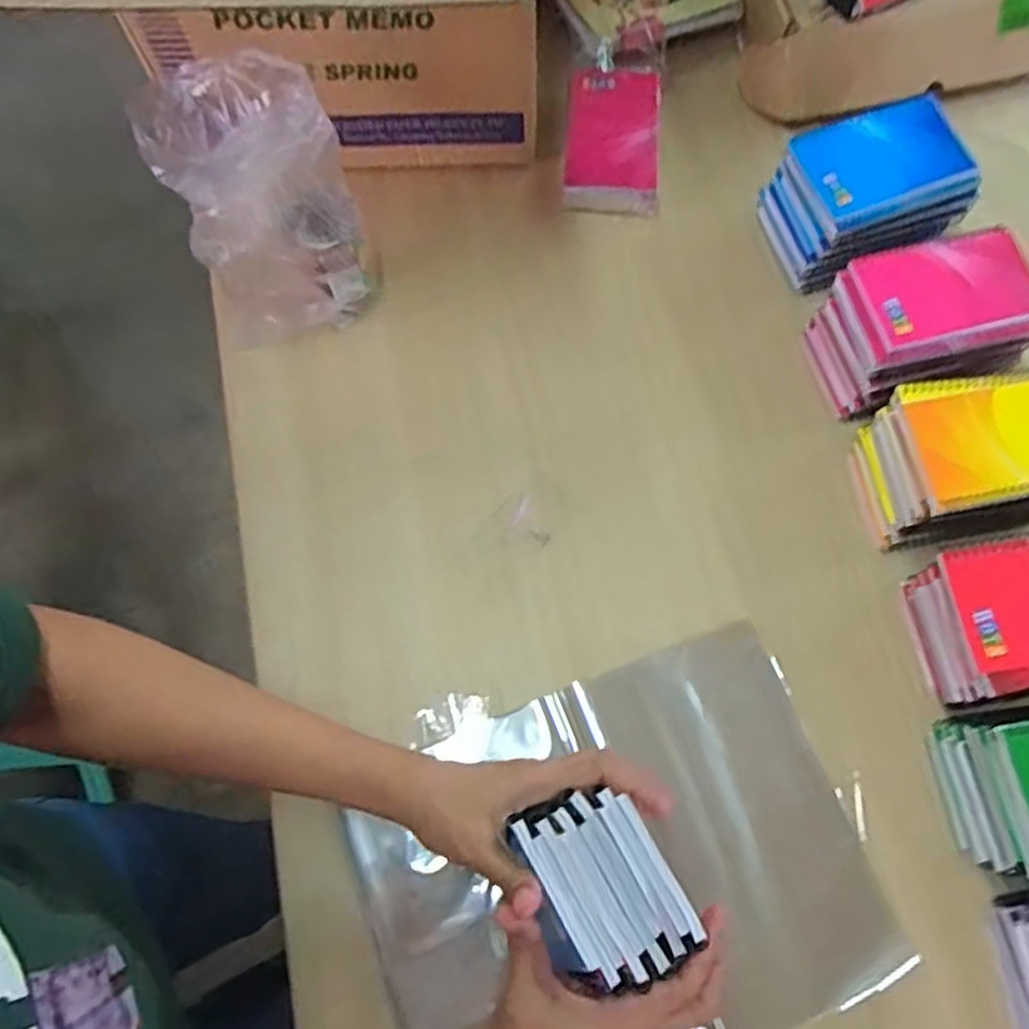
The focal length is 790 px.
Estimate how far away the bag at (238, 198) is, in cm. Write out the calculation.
Edge pixels: (197, 61), (331, 327)
Actual size ~ 22.8 cm
Apparent size = sqrt((331 - 197)**2 + (327 - 61)**2) = 298 px
Depth = focal length * actual size / apparent size = 790 * 22.8 / 298 = 60.4 cm
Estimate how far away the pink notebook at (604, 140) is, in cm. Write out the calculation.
Edge pixels: (615, 68), (608, 211)
Actual size ~ 13.1 cm
Apparent size = sqrt((615 - 608)**2 + (211 - 68)**2) = 143 px
Depth = focal length * actual size / apparent size = 790 * 13.1 / 143 = 72.4 cm
